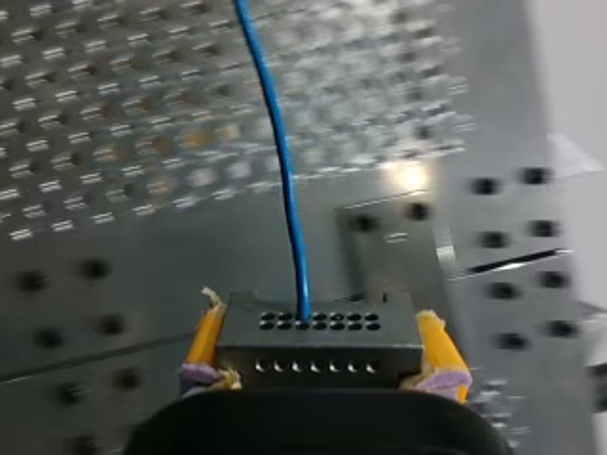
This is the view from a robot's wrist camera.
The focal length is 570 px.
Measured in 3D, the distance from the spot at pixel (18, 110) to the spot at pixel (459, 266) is 24cm.
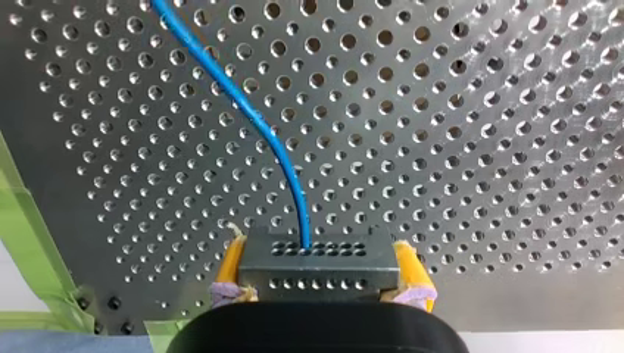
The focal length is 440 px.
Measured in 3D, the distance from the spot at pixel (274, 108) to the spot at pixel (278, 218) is 9cm.
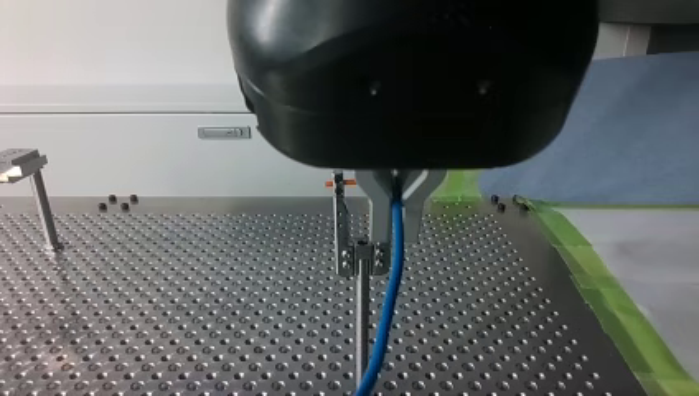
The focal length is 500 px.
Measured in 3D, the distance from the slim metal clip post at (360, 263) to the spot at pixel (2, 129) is 117cm.
